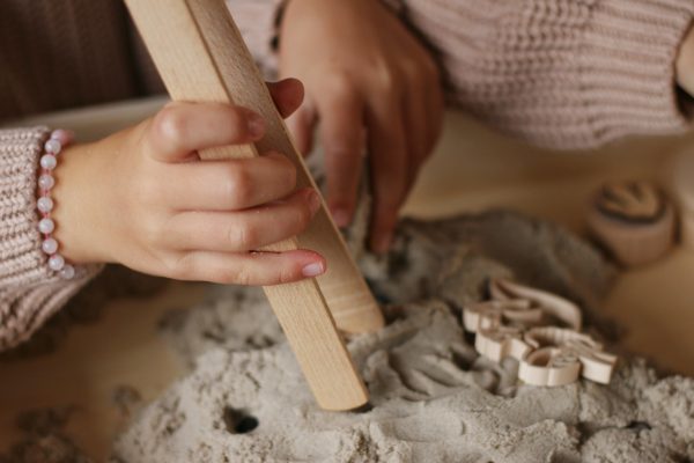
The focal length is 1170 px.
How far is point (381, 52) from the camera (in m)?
0.537
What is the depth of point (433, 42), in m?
0.578
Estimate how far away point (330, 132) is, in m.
0.511
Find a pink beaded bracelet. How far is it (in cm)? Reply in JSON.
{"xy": [49, 204], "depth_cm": 43.3}
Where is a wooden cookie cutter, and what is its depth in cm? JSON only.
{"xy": [536, 338], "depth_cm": 46.6}
